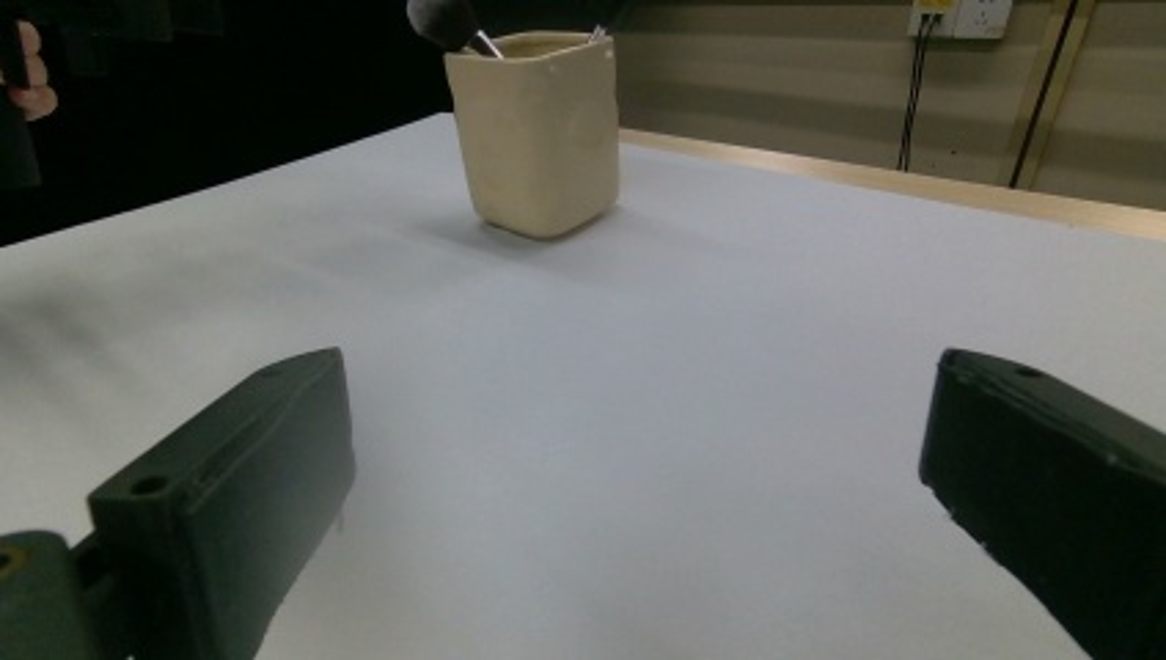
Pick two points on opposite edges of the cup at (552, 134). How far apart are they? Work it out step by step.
Real size ≈ 9.6 cm
Edges: (461, 139), (617, 132)
Size in the image = √((617 - 461)² + (139 - 132)²) = 156 px
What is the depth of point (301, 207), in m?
0.47
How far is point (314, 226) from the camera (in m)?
0.43
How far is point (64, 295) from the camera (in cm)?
37.3
